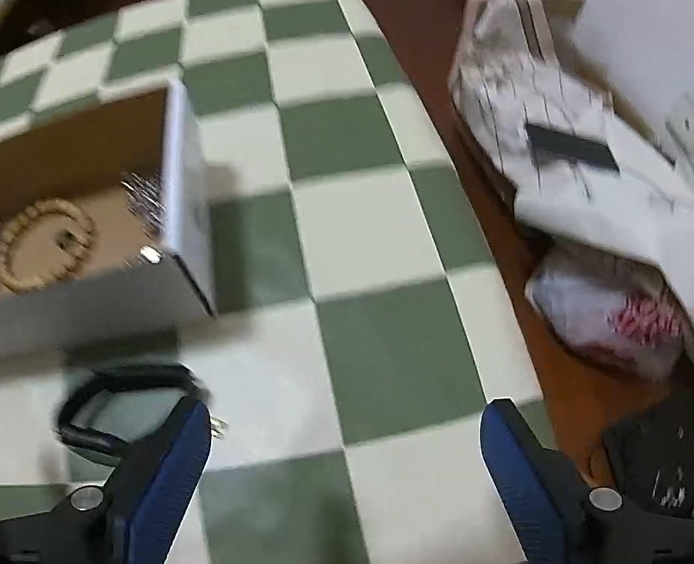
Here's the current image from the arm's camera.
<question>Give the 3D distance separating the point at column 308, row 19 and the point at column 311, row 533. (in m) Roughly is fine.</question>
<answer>roughly 0.41 meters</answer>
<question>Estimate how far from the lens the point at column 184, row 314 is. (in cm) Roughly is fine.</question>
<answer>roughly 23 centimeters</answer>
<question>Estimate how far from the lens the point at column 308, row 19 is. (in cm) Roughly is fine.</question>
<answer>roughly 38 centimeters</answer>
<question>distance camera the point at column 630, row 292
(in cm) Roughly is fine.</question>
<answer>roughly 55 centimeters</answer>
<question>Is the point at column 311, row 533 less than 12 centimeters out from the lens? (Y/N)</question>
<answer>N</answer>
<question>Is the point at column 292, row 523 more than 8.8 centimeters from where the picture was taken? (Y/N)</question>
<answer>Y</answer>
